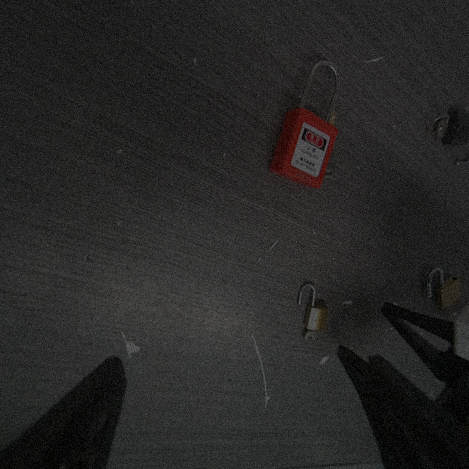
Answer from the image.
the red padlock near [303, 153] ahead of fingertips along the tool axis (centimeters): 13.4
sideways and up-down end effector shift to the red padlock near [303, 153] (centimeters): right by 4.8, then up by 4.5
